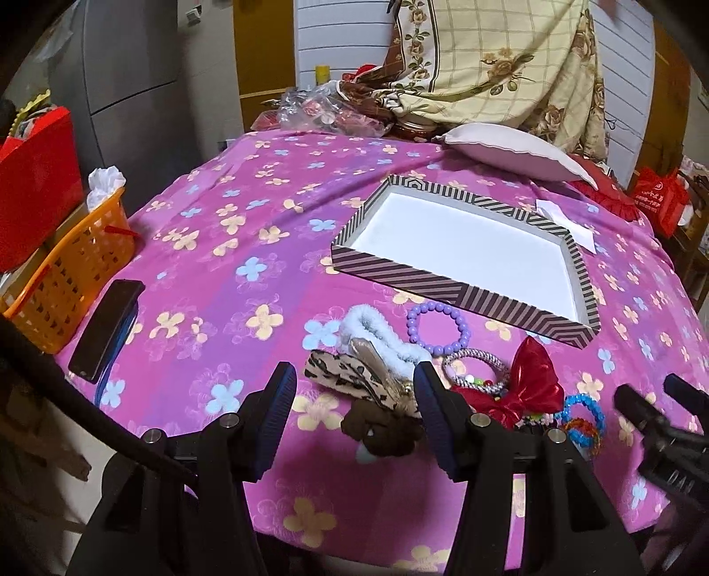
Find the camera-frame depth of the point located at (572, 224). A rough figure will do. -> The point located at (572, 224) sits about 390 millimeters away.
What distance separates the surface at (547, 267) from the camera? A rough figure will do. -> It's roughly 331 millimeters from the lens.
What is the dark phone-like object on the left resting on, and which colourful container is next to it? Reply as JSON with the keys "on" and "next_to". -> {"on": "flowered tablecloth", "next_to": "orange basket"}
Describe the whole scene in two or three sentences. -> A table covered with a purple and pink flowered cloth holds an open, shallow container and a pile of hair ties, bracelets and a shiny bow. Black gripper fingers reach in from the bottom of the view. Around the table are an orange basket, a pillow, a draped floral fabric and some plastic bags.
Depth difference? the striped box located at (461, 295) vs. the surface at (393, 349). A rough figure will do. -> The gap is 63 millimeters.
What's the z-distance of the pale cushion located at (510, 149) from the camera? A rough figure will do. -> Estimated at 468 millimeters.
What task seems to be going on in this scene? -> Probably sorting or tidying hair accessories and bracelets
